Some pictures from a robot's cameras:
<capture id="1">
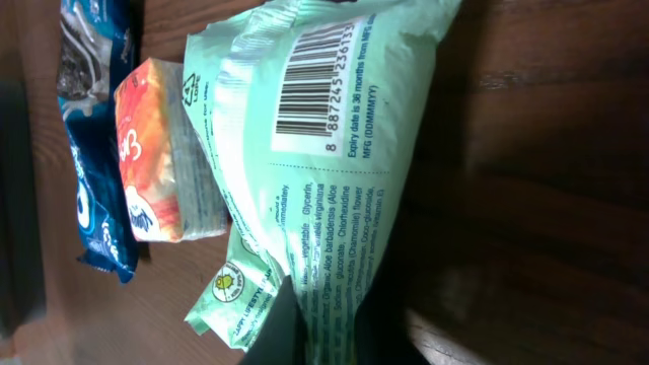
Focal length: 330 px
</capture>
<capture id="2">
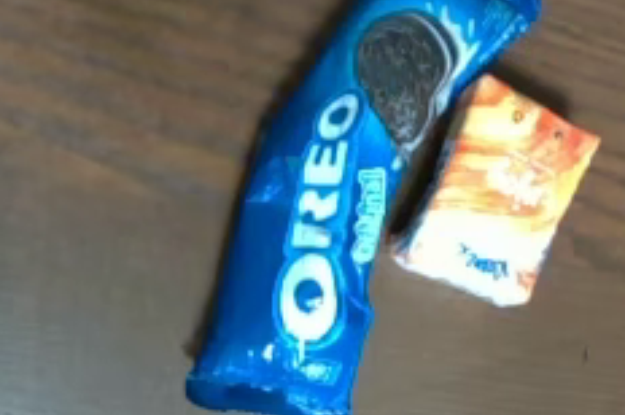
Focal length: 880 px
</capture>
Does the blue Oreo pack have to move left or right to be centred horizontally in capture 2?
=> left
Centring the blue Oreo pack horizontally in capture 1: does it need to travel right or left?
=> right
